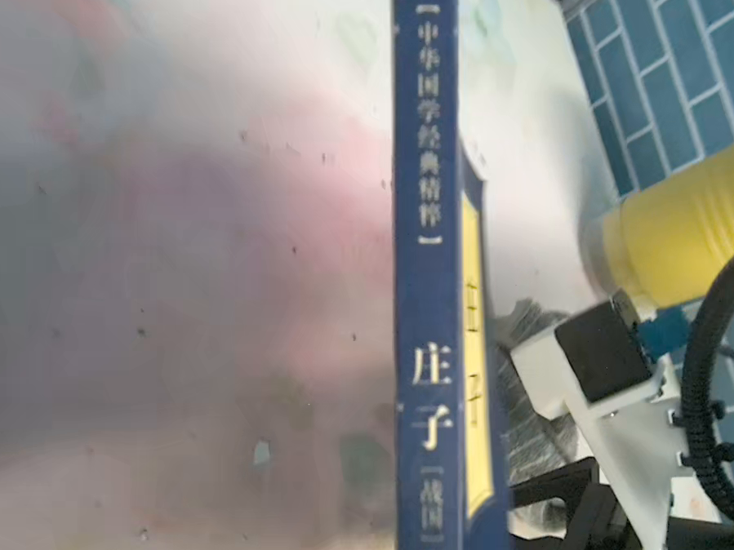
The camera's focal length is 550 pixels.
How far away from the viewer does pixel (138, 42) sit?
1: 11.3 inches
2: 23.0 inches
1
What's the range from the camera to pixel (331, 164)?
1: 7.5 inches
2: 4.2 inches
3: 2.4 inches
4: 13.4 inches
4
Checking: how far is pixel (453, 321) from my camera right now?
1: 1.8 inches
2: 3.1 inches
2
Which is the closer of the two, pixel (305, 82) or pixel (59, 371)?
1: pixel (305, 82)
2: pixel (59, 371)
2
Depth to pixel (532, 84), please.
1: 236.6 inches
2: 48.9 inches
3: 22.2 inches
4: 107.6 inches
3
